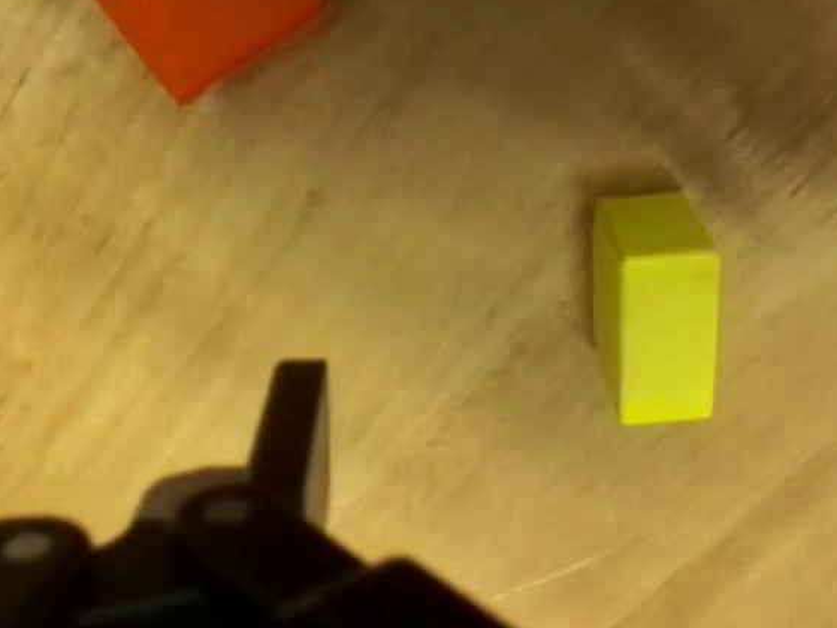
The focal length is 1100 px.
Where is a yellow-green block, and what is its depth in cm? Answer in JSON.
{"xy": [655, 256], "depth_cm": 20.3}
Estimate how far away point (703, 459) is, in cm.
25.3
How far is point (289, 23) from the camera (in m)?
0.184
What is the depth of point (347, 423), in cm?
24.5
